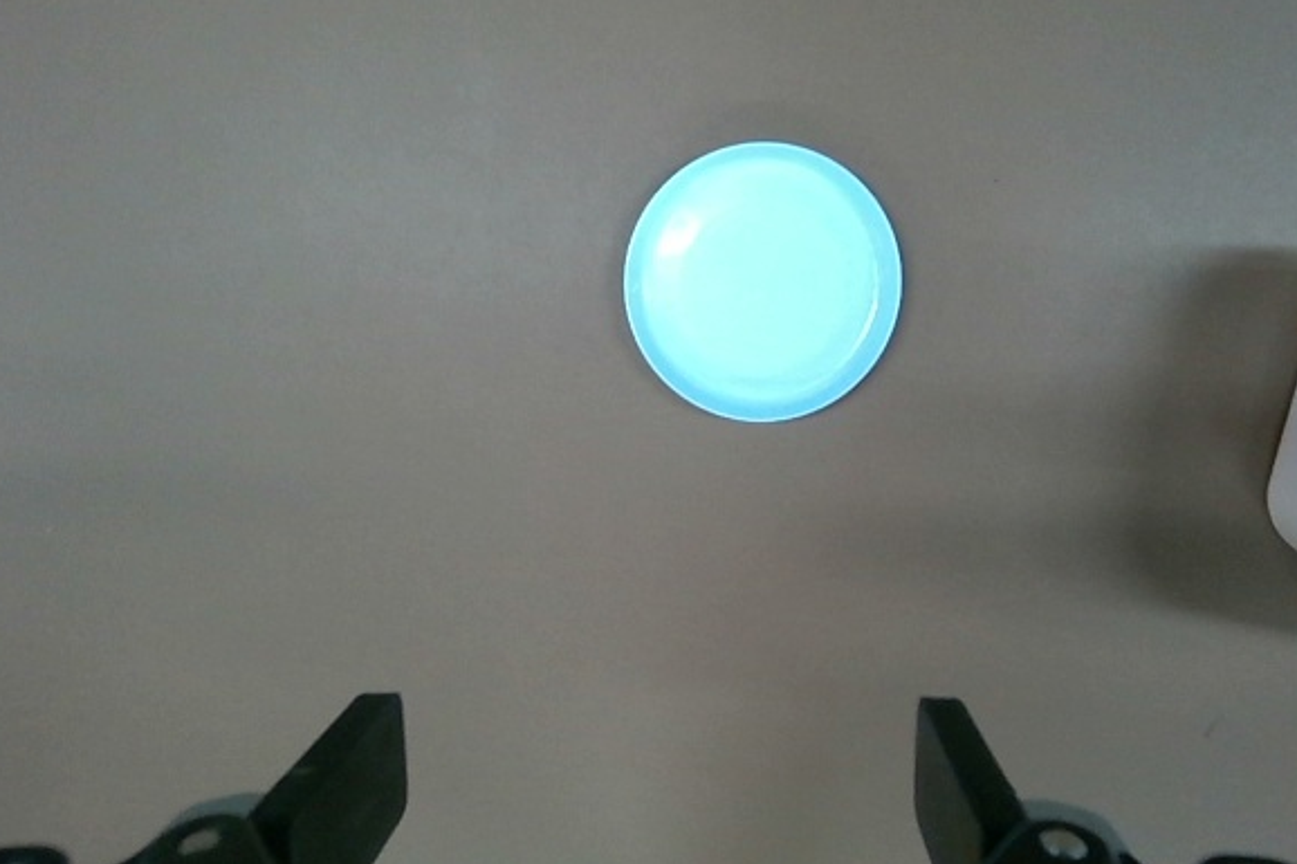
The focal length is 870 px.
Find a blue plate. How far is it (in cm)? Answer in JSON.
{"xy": [764, 261], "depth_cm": 59.2}
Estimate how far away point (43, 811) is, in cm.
69.6
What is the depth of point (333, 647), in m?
0.661
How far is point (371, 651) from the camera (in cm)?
66.0
